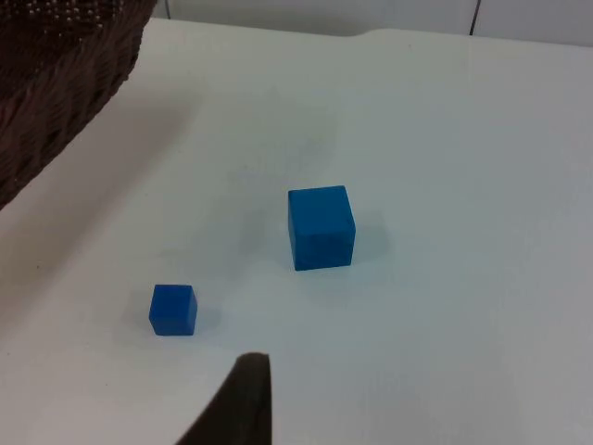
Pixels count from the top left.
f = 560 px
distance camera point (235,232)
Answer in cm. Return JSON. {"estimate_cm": 51.4}
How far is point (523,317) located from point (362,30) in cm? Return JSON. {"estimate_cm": 45.6}
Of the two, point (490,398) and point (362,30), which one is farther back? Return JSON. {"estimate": "point (362,30)"}
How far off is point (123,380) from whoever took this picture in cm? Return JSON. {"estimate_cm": 42.1}
